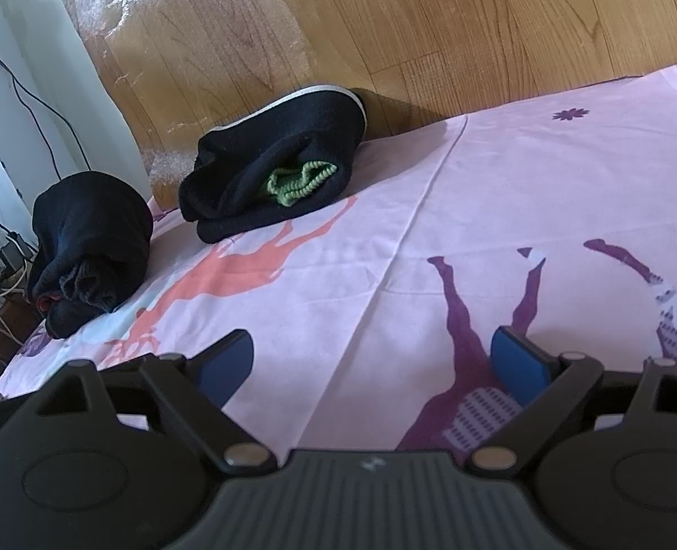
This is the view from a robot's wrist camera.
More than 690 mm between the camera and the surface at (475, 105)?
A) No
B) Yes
A)
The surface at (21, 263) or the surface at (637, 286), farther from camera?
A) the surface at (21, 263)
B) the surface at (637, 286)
A)
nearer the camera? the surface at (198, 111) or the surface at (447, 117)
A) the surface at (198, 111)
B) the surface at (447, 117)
B)
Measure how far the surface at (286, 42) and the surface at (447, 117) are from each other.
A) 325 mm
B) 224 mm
B)
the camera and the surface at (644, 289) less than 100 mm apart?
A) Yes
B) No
B)
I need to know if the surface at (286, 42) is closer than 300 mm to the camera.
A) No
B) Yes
A)
